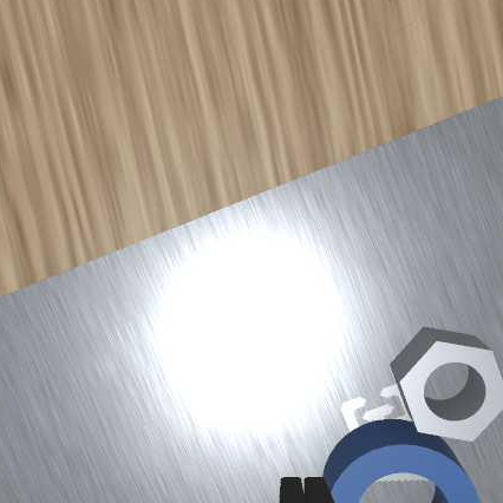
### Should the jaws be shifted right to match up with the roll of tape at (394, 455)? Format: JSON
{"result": true}

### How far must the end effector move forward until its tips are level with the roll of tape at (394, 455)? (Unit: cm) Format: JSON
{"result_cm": 4.8}

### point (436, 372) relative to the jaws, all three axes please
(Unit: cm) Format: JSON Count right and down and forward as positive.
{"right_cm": 5.5, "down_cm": -0.7, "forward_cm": 6.6}

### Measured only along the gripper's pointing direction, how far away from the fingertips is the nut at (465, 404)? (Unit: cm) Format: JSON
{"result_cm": 5.6}

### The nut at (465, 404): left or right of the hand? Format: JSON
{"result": "right"}

